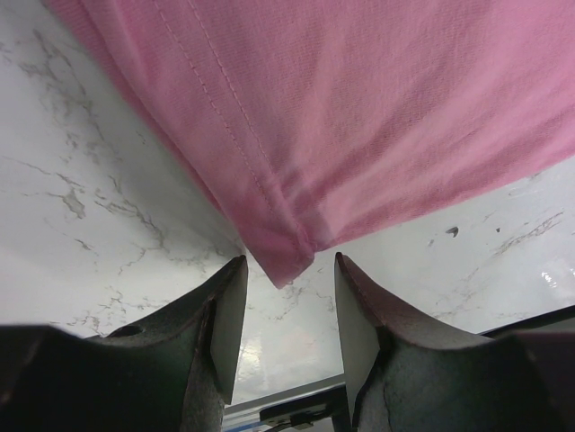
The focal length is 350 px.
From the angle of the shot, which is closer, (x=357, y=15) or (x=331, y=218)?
(x=357, y=15)

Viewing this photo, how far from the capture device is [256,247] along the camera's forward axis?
0.138 metres

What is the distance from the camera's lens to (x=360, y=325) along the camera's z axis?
90 mm

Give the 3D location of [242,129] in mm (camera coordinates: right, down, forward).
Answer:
(-15, -26, 103)

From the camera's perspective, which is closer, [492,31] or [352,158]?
[492,31]

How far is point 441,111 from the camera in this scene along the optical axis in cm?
10.8

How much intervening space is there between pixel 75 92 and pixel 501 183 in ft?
0.483

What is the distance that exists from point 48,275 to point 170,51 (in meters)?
0.108

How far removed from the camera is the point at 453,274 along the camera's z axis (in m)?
0.203

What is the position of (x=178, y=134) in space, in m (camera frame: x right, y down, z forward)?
(-0.032, -0.023, 0.099)

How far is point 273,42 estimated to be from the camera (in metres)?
0.085

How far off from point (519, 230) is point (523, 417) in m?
0.175

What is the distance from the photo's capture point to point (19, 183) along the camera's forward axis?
10.4 centimetres

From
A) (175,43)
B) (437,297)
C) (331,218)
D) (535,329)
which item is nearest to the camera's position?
(175,43)

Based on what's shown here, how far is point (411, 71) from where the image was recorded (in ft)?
0.319

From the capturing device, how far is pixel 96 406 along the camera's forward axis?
0.139 ft

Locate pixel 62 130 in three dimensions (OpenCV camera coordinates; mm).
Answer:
(-62, -23, 94)

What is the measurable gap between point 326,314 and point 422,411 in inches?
6.32

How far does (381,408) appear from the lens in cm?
7.0

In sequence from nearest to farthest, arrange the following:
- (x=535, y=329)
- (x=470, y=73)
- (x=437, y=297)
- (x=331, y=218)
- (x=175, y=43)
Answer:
(x=175, y=43) < (x=470, y=73) < (x=331, y=218) < (x=437, y=297) < (x=535, y=329)

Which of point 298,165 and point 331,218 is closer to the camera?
point 298,165

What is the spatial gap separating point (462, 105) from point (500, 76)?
0.041ft
